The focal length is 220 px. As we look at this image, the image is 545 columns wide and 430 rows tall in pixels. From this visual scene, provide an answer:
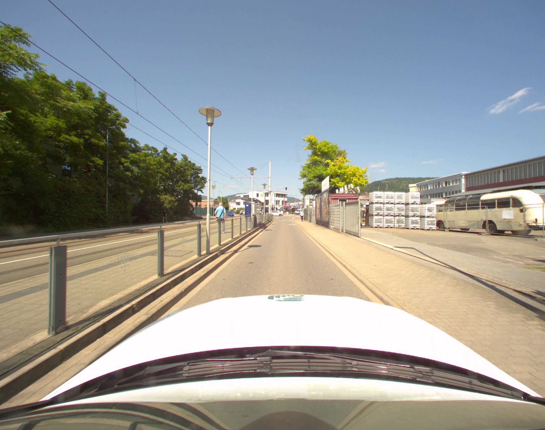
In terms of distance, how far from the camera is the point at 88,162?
18.8 meters

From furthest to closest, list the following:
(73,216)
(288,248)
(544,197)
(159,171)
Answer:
1. (159,171)
2. (73,216)
3. (544,197)
4. (288,248)

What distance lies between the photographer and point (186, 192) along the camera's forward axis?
3452 cm

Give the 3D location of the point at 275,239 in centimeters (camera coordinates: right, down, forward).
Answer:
(19, 136, 1275)

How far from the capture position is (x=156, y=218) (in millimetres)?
31644

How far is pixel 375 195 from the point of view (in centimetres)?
2054

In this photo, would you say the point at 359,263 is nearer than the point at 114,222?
Yes

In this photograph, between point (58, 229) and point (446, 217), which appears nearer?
point (58, 229)

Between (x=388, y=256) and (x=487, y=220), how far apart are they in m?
13.5

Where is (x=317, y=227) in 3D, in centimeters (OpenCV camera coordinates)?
(423, 111, 2050)

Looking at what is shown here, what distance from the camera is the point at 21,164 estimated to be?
575 inches

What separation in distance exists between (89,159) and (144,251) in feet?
55.9

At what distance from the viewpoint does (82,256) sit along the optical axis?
7543 millimetres

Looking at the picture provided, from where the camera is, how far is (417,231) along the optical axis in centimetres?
1619

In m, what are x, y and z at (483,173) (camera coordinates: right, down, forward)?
(33.79, -6.60, 33.82)

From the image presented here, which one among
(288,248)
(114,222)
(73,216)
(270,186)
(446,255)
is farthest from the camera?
(270,186)

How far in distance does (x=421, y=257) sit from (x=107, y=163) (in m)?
29.6

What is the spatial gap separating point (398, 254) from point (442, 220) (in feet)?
55.8

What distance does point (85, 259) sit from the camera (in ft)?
23.5

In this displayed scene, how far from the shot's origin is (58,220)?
17.2 m

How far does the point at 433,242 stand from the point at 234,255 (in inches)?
380

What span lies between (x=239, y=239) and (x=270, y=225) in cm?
1513

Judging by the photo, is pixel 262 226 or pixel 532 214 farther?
pixel 262 226
